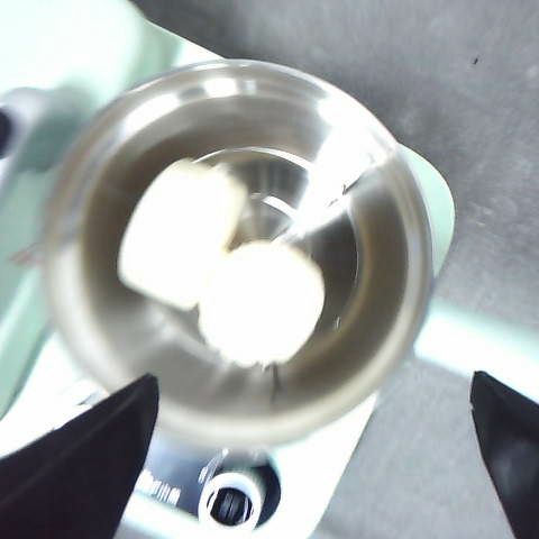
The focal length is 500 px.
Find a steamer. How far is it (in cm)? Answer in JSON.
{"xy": [241, 249], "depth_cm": 21.2}
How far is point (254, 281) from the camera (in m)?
0.21
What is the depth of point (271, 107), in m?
0.19
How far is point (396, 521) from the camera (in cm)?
34.0
